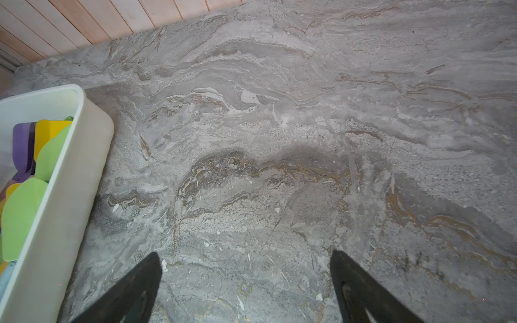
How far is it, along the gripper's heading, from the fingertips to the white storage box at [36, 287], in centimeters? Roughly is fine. 5 cm ahead.
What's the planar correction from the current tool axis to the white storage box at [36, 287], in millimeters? Move 234 mm to the left and 120 mm down.
